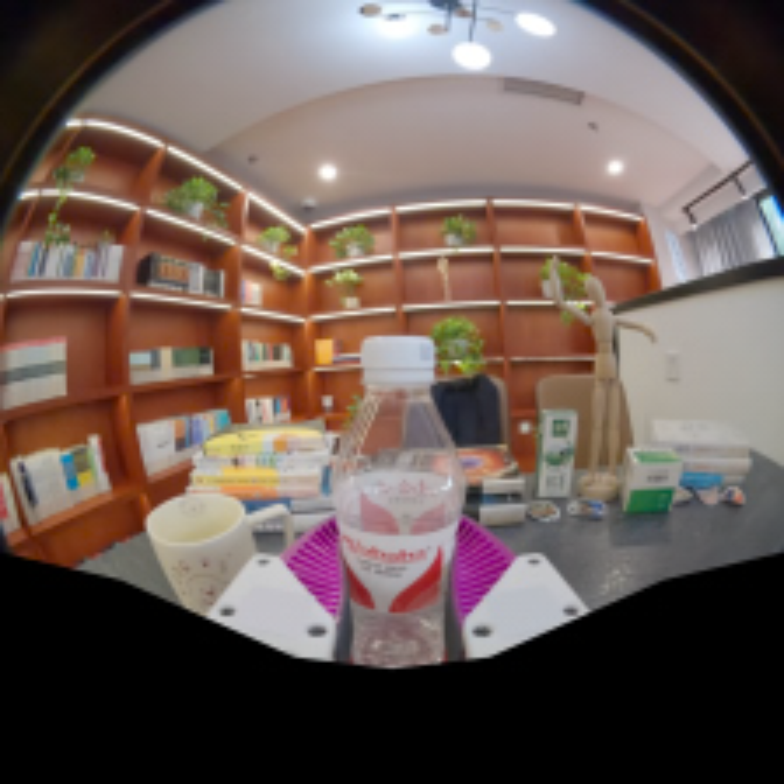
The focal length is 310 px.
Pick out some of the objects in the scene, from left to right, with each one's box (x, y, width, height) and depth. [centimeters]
- white mug: [147, 494, 112, 122]; 14.8 cm
- green potted plant: [164, 175, 64, 53]; 112.2 cm
- green potted plant: [259, 228, 31, 24]; 198.6 cm
- green potted plant: [270, 262, 20, 22]; 202.9 cm
- purple basket: [284, 518, 230, 105]; 10.0 cm
- green potted plant: [326, 270, 38, 38]; 237.9 cm
- green potted plant: [329, 224, 45, 35]; 226.4 cm
- green potted plant: [430, 315, 53, 59]; 218.5 cm
- chair: [430, 374, 81, 74]; 100.8 cm
- green potted plant: [441, 214, 35, 34]; 213.0 cm
- chair: [536, 374, 98, 95]; 93.4 cm
- green white box: [536, 410, 42, 87]; 39.2 cm
- green potted plant: [539, 256, 49, 70]; 195.1 cm
- wooden mannequin figure: [550, 262, 104, 238]; 35.9 cm

